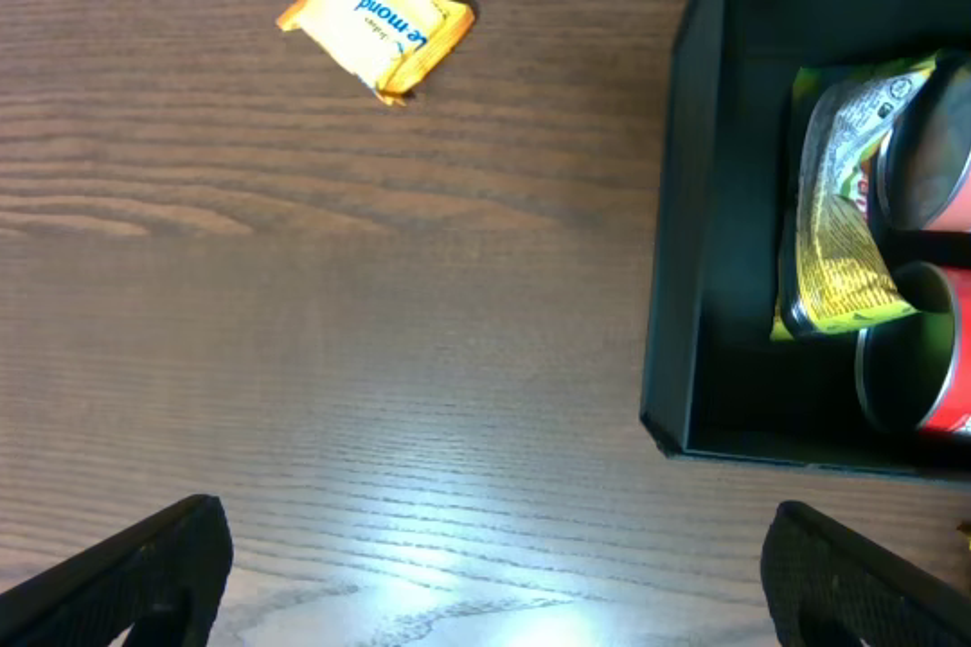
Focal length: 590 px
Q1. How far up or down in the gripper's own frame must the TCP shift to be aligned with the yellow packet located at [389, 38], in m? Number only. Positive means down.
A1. -0.073

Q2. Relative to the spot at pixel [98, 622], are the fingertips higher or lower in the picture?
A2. higher

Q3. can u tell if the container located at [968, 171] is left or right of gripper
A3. right

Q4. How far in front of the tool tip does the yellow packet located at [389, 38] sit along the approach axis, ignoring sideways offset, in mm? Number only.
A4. 230

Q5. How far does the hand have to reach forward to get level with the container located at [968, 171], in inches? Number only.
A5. 5.3

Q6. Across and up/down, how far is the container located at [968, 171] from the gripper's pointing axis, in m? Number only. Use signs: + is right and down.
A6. 0.166, -0.031

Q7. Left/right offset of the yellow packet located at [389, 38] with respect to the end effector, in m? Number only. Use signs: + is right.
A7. -0.047

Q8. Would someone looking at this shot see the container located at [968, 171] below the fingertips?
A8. no

